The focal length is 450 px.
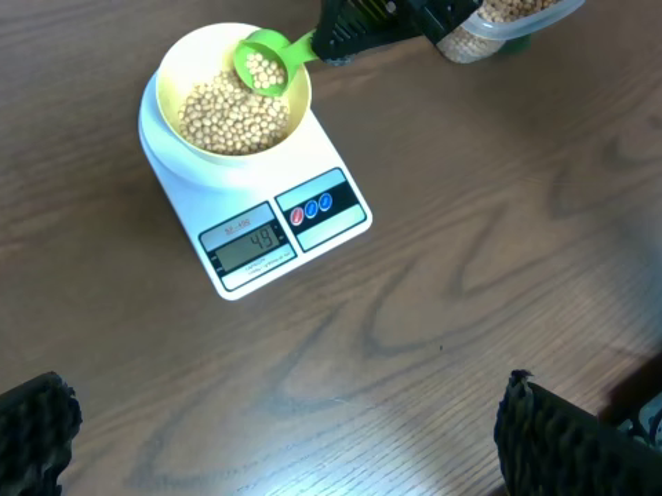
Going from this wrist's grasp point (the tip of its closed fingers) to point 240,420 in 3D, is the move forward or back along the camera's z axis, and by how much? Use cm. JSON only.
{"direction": "forward", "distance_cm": 25.7}

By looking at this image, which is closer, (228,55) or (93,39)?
(228,55)

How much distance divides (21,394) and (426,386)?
0.352 metres

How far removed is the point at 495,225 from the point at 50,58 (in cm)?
45.4

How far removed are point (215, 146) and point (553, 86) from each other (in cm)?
37.4

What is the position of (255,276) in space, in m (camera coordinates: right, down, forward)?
(-0.063, 0.024, 0.370)

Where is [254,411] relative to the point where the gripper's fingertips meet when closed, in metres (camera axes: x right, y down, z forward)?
(-0.053, 0.098, 0.261)

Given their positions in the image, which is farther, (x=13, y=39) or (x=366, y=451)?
(x=13, y=39)

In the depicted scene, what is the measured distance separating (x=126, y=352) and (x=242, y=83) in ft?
0.799

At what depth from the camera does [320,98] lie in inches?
17.51

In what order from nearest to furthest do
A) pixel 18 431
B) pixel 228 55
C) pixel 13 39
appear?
pixel 18 431 < pixel 228 55 < pixel 13 39

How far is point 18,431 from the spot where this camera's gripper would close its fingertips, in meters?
0.050

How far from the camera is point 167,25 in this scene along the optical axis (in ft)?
1.430

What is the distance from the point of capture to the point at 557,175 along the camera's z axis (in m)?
0.471

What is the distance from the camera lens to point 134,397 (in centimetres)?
34.1

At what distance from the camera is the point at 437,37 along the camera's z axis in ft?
0.711

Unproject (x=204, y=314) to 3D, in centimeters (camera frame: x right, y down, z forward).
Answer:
(-10.6, 5.6, 36.8)

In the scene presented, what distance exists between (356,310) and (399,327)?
0.131ft

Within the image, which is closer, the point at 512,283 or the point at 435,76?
the point at 512,283

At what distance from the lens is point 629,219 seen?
18.60 inches

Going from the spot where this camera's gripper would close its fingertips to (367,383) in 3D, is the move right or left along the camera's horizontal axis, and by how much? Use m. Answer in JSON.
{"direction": "right", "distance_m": 0.039}

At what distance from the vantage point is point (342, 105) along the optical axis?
447mm

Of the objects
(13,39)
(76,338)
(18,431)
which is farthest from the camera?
(13,39)

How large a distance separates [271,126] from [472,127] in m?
0.216

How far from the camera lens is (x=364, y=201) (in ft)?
1.388

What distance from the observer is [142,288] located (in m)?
0.363

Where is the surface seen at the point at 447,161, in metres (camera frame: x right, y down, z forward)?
(0.113, -0.085, 0.451)
